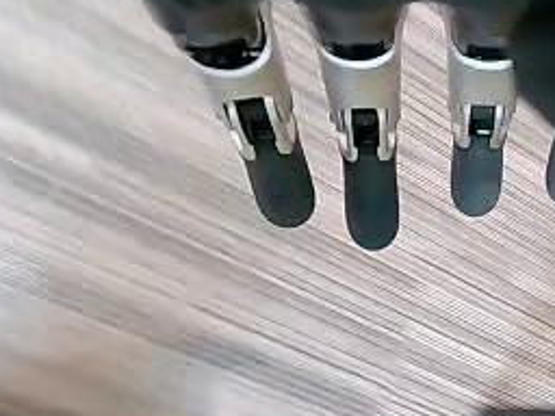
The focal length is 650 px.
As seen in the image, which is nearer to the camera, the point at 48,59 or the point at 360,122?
the point at 360,122

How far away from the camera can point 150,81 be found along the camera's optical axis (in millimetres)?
614

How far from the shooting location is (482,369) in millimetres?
640

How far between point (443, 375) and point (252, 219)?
0.798 feet

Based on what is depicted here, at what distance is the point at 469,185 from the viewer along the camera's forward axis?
19.0 cm

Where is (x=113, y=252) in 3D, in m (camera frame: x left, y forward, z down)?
(0.130, 0.573, 0.039)

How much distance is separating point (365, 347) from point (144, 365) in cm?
19.9

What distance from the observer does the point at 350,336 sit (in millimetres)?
612

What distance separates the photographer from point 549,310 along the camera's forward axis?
0.676 metres

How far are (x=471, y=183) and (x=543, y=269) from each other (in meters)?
0.554

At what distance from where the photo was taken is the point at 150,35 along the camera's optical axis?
62.2 cm

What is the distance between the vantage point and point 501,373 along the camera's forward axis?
0.644 m

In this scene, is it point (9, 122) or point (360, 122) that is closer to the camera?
point (360, 122)

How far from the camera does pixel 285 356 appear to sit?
592 millimetres

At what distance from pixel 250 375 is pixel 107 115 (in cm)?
24.6

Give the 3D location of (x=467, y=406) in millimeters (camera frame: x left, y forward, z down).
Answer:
(-191, 626, 201)

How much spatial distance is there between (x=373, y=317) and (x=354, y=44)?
0.512 m

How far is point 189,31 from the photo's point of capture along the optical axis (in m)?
0.124

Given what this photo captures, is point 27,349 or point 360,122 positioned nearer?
point 360,122

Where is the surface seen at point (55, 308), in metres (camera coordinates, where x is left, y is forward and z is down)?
(0.171, 0.553, 0.082)

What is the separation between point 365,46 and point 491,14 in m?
0.065
